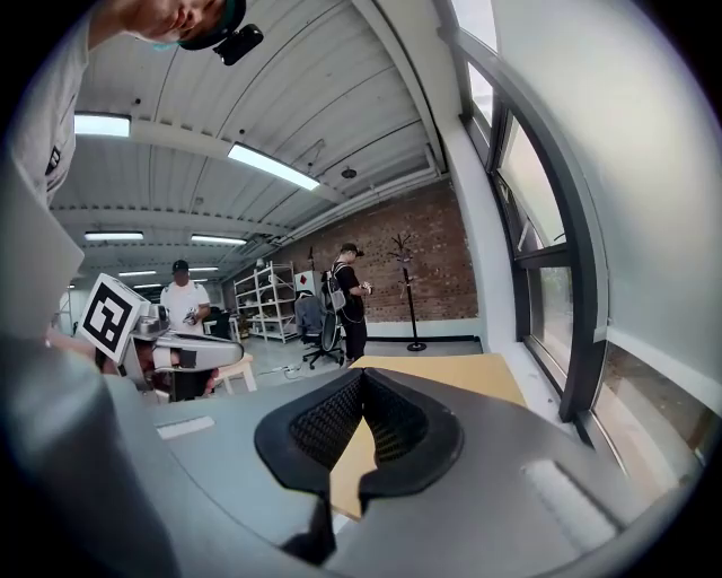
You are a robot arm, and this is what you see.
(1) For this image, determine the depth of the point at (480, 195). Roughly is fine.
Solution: Roughly 120 centimetres
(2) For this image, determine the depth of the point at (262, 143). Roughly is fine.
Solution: Roughly 149 centimetres
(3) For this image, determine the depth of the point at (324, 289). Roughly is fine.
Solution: Roughly 182 centimetres
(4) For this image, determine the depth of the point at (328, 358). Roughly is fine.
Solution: Roughly 256 centimetres
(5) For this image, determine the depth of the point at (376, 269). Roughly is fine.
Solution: Roughly 305 centimetres
